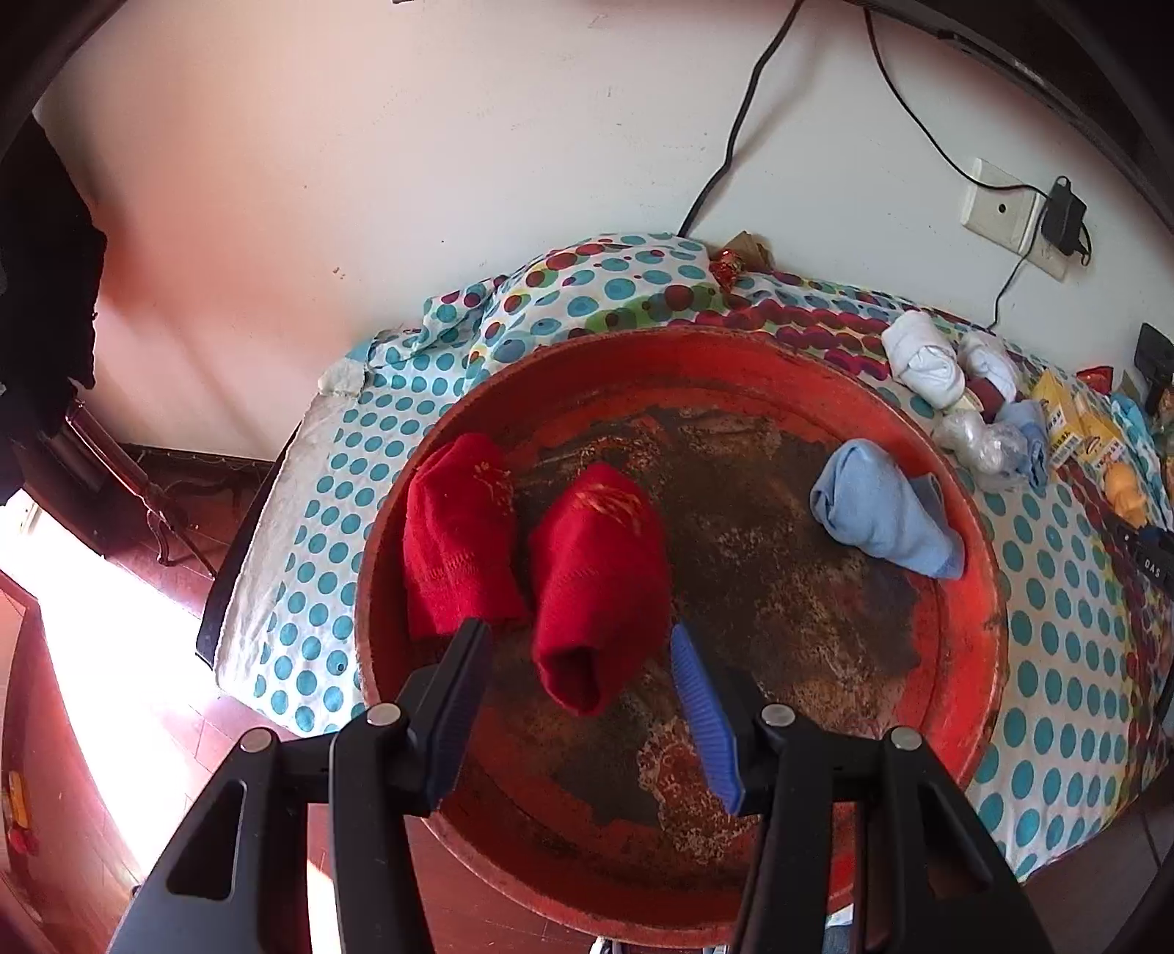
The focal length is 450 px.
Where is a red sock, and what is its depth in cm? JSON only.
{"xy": [596, 548], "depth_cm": 16.9}
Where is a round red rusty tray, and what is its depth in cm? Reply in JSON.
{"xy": [596, 823], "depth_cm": 15.3}
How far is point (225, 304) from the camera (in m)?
0.539
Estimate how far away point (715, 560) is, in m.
0.217
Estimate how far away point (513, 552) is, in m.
0.198
